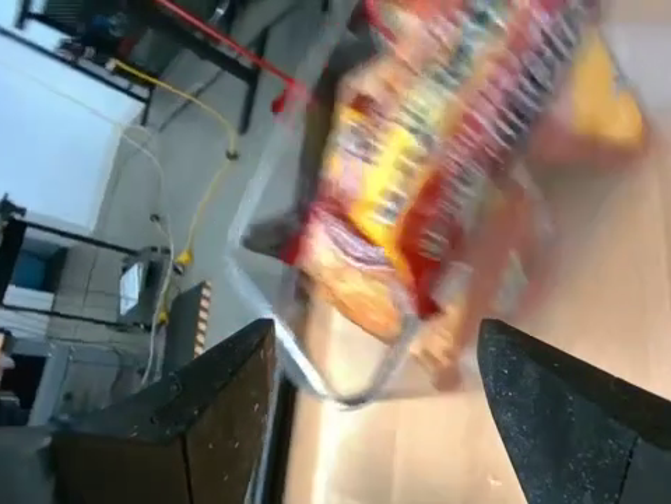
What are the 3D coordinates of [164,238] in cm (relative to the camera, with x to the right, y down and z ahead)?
(-117.2, -9.0, 308.3)

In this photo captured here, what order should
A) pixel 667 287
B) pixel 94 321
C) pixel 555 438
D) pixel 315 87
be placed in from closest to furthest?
pixel 555 438, pixel 667 287, pixel 315 87, pixel 94 321

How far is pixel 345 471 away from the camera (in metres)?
0.299

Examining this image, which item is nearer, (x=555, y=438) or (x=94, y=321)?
(x=555, y=438)

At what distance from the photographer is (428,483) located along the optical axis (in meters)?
0.252

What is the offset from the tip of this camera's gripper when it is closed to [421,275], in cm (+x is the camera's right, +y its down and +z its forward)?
(2.8, -1.0, 8.9)

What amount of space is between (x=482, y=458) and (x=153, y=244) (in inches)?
129.08

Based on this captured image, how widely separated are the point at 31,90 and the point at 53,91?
15.3 centimetres

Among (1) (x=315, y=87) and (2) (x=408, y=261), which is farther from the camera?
(1) (x=315, y=87)

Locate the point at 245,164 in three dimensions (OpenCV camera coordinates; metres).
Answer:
(-0.498, -0.482, 2.501)

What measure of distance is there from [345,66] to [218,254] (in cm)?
211.1

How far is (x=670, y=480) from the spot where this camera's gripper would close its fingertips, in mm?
65

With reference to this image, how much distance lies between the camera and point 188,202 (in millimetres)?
2966

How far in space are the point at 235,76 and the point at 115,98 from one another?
5.626ft

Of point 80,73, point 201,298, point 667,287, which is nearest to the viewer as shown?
point 667,287

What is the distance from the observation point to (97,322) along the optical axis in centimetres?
304.8

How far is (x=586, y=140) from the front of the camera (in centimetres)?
22.6

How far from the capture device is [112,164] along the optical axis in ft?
13.129

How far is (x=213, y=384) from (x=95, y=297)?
3.781 meters

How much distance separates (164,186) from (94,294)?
0.984 metres

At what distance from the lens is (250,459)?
8.6cm

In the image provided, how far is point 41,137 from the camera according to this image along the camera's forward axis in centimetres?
365.5

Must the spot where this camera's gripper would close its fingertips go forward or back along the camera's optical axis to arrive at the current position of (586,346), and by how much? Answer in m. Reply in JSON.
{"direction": "forward", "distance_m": 0.102}

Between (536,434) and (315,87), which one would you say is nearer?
(536,434)

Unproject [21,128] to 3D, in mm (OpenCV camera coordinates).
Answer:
(-2505, -987, 3567)

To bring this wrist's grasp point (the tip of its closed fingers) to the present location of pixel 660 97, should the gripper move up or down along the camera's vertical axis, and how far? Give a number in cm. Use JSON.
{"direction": "up", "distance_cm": 9.4}

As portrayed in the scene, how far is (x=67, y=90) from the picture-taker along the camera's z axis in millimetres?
3666
